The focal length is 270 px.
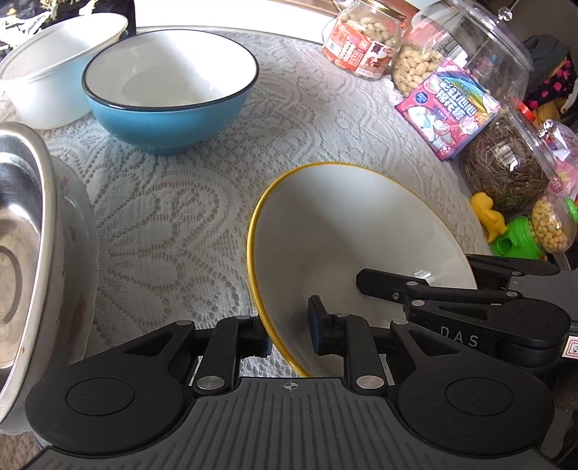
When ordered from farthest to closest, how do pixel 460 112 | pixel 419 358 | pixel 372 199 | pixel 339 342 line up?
pixel 460 112
pixel 372 199
pixel 339 342
pixel 419 358

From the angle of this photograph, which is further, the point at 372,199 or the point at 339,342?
the point at 372,199

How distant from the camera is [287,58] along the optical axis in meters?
0.35

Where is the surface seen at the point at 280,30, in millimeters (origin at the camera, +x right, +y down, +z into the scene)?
(-55, -1285, 1312)

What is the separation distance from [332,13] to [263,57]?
1.48m

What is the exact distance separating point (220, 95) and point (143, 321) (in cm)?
19.6

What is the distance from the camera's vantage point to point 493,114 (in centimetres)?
28.0

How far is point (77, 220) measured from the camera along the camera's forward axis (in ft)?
0.38

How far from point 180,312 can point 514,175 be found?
1.438ft

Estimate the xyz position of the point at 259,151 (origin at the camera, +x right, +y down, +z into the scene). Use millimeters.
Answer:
(-28, -80, 241)

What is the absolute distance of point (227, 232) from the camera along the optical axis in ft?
0.64

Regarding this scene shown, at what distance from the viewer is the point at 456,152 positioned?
347mm

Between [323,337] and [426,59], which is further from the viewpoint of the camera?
[426,59]

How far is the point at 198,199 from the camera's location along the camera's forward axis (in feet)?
0.65

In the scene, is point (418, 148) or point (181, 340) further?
point (418, 148)

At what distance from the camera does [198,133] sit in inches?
6.80

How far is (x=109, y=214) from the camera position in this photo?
16.6cm

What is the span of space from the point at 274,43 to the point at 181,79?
0.806ft

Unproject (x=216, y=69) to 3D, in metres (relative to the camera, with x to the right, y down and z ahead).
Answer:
(-0.068, -0.157, 0.208)

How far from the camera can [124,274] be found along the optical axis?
15.4 cm

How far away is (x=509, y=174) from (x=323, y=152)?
0.28 m

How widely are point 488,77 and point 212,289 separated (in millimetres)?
535

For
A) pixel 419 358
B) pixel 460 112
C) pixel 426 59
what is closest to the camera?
pixel 419 358
